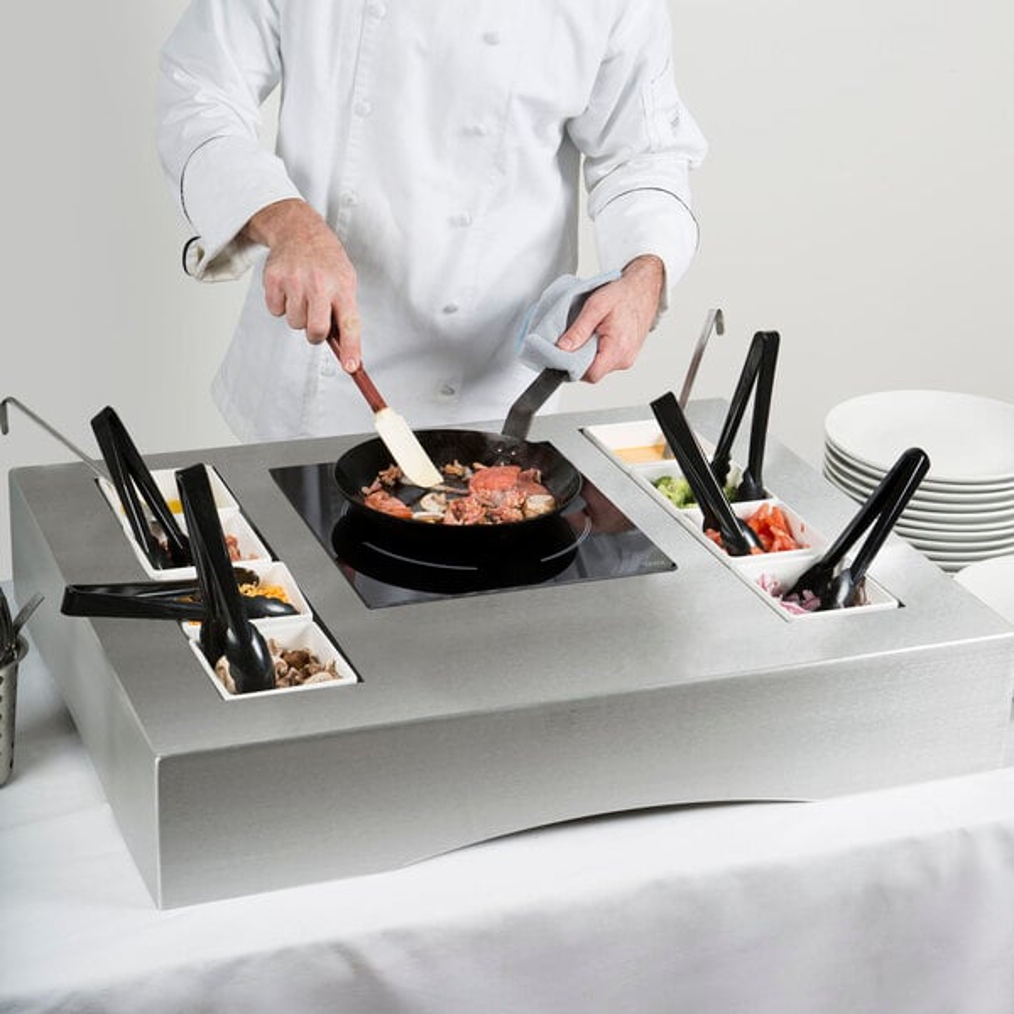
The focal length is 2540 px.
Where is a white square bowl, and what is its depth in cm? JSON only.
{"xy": [188, 573], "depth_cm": 243.1}
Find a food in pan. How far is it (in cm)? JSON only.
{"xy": [465, 496], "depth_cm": 261.8}
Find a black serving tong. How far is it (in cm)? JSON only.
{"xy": [159, 602], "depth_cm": 230.5}
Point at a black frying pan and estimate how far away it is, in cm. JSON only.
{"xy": [467, 453], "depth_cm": 270.5}
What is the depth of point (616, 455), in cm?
279.5
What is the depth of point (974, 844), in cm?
237.2
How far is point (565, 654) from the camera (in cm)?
232.4
